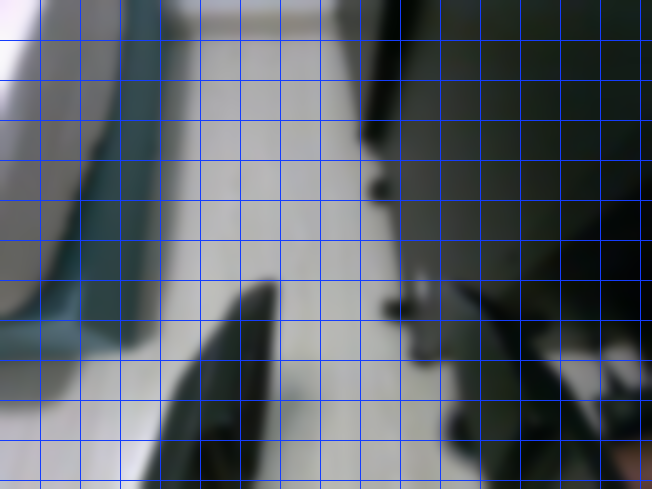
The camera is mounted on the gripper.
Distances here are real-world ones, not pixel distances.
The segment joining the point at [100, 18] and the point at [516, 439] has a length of 88cm.
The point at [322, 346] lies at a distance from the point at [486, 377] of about 69cm.
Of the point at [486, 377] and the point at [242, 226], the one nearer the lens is the point at [486, 377].
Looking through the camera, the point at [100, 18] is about 72cm away.
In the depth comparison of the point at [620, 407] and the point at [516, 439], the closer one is the point at [516, 439].
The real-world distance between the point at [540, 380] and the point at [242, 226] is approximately 82cm.
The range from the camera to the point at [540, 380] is 7cm.
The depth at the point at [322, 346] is 75cm.
